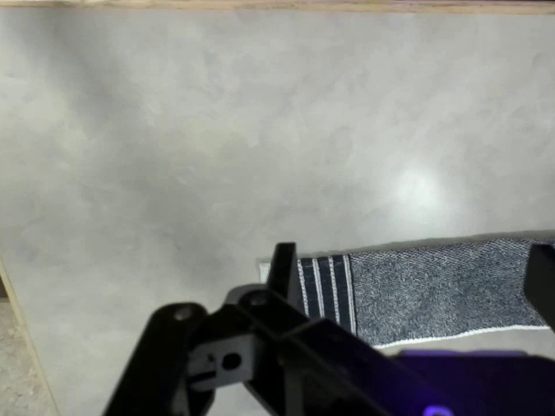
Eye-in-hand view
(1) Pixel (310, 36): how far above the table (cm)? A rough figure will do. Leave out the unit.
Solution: 0
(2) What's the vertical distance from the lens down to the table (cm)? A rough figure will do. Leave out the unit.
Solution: 45
